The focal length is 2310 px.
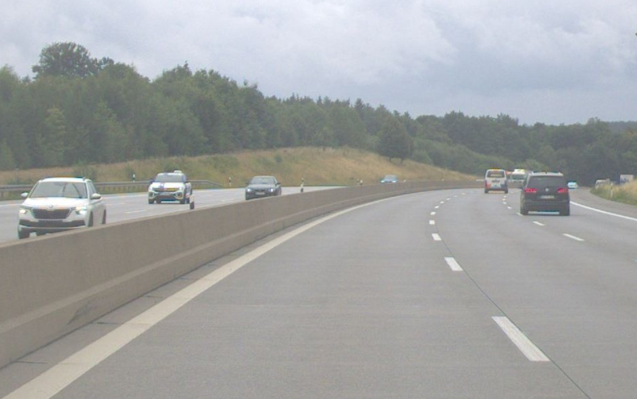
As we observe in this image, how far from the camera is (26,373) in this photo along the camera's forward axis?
17410mm

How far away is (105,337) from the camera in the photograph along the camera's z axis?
21212mm

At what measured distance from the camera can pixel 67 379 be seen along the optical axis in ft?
55.8

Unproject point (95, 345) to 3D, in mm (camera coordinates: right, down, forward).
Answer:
(-1940, 1264, 20232)

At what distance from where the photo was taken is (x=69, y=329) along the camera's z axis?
2055 cm

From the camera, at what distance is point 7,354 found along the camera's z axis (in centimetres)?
1710

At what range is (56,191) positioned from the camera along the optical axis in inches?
2324

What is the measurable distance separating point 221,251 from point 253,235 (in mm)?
6738

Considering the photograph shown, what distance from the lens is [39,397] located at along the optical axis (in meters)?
15.7

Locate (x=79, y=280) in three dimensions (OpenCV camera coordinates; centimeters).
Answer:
(-225, 76, 2190)

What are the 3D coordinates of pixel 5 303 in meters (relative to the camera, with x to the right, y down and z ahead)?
(-2.40, 0.79, 17.82)

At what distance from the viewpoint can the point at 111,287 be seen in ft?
78.9

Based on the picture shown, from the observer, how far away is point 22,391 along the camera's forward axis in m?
16.2
